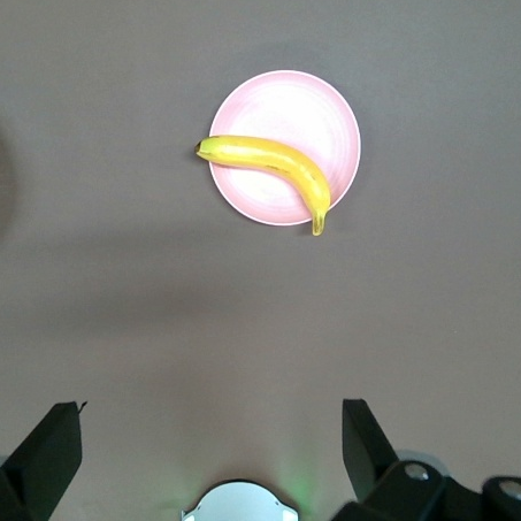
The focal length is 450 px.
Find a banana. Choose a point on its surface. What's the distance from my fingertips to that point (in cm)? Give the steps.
Where the fingertips would meet: pixel (211, 408), depth ≈ 16.4 cm
Banana: pixel (244, 152), depth ≈ 55.2 cm
Ahead = object depth - fingertip depth = 55.2 - 16.4 = 38.8 cm
Right of the fingertips ≈ 1.5 cm
Down from the fingertips ≈ -17.7 cm
Distance = √(ahead² + right² + down²) = √(38.8² + 1.5² + (-17.7)²) = 42.7 cm
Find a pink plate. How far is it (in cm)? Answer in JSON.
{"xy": [292, 107], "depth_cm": 58.5}
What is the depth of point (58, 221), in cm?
62.3
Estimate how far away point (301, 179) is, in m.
0.567
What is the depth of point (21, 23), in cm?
56.9
